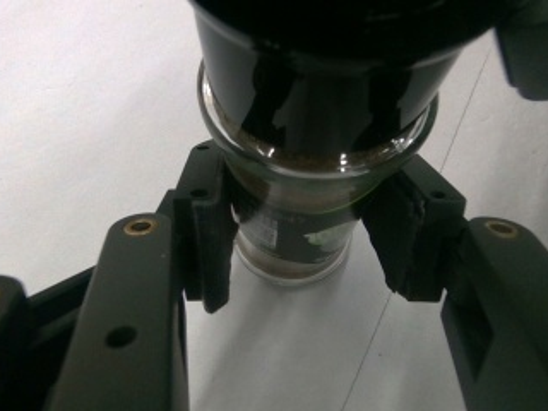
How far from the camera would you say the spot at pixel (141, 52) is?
6.8 in.

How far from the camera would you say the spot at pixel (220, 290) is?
3.0 in.

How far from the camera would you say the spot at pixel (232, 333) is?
4.8 in.

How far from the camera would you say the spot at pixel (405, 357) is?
4.7 in.

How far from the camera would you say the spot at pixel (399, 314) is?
4.9 in.

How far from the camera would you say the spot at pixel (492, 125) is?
6.2 in.

